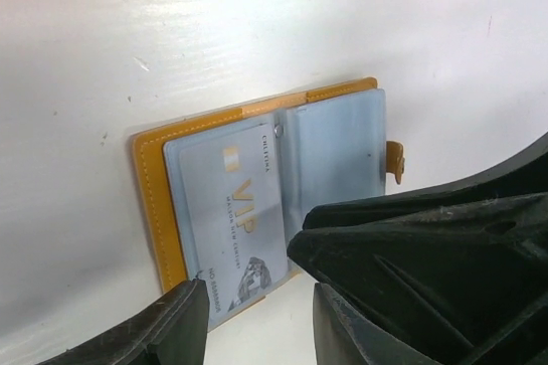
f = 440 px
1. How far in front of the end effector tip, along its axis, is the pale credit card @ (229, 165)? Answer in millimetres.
Measured along the approach axis, the fingertips are short of the pale credit card @ (229, 165) by 74 mm.
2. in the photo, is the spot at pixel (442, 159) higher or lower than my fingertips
The spot at pixel (442, 159) is higher in the photo.
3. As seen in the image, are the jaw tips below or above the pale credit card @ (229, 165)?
The jaw tips appear below the pale credit card @ (229, 165) in the image.
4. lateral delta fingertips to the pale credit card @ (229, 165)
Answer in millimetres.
The sideways correction needed to align the end effector with the pale credit card @ (229, 165) is 16 mm to the left.
